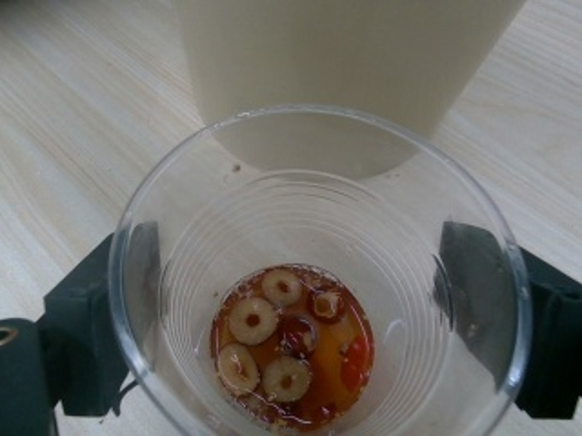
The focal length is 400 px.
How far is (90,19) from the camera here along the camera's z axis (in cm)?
23.8

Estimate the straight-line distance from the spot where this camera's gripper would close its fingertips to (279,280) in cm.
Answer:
1.3

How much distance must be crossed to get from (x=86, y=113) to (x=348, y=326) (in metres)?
0.18

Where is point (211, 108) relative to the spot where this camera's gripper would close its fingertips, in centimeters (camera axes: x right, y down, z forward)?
(-3.8, -5.8, 7.0)

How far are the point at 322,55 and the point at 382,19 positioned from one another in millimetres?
22

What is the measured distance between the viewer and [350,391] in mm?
99

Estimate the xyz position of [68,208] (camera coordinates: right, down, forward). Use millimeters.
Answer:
(-102, -5, 174)

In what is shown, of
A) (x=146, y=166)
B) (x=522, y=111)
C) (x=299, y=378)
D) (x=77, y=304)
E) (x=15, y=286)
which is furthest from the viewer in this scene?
(x=522, y=111)

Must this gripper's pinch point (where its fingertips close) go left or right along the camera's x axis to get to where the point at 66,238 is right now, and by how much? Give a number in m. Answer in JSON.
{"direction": "left", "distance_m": 0.100}

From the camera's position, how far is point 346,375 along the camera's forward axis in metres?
0.10

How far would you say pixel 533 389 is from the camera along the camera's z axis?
0.07m

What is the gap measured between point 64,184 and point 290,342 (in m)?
0.14

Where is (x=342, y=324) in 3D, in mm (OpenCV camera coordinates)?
(14, 29, 108)

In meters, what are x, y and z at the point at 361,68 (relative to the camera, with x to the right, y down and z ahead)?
(0.024, -0.051, 0.136)

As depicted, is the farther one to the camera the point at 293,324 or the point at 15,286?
the point at 15,286

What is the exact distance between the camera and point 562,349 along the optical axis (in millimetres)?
68

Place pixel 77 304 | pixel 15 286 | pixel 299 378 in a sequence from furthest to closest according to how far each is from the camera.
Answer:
1. pixel 15 286
2. pixel 299 378
3. pixel 77 304

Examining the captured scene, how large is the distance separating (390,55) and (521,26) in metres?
0.17

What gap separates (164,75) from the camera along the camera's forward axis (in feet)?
0.71

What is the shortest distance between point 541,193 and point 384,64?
0.11 metres

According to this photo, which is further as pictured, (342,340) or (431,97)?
(431,97)

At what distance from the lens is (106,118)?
0.657 ft

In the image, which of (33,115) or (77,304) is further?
(33,115)

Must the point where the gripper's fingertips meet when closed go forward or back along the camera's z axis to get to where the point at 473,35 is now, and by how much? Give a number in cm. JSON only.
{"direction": "forward", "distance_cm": 2.2}

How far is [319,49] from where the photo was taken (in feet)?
0.43

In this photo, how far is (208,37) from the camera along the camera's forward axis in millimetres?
147
